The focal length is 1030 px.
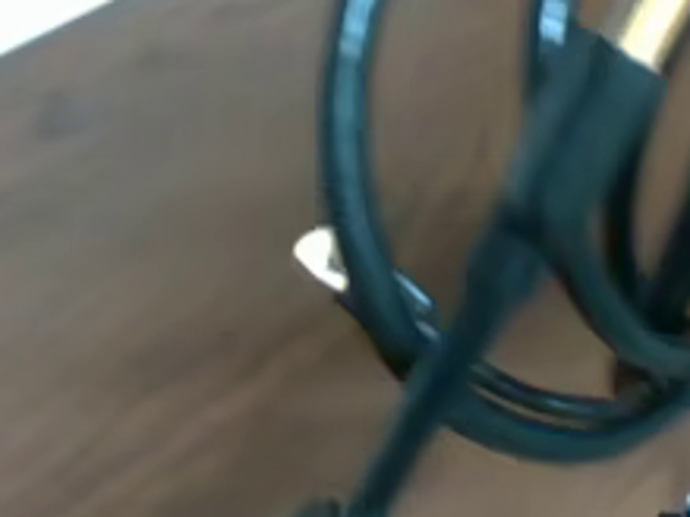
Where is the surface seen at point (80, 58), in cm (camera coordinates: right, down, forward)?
(-17.8, -13.9, 73.8)

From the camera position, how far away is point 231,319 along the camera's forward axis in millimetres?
569

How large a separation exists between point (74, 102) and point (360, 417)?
315 millimetres

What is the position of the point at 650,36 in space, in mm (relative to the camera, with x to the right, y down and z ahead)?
(32, -23, 101)

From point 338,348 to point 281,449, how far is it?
0.067 meters

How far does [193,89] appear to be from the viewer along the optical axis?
714mm

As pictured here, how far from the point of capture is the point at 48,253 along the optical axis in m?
0.606

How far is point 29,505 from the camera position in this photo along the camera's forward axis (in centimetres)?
49.4

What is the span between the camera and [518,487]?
0.489 metres

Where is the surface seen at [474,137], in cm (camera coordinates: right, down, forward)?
(8.7, -8.1, 67.6)

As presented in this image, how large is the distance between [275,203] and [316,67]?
5.63 inches

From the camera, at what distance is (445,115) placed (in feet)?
2.271

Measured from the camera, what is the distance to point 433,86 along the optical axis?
716 mm

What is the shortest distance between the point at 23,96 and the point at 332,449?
1.136 feet

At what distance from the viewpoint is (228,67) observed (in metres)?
0.732

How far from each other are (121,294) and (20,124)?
0.555 feet

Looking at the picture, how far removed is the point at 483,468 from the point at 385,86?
31.3cm

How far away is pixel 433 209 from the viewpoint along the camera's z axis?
62.6cm
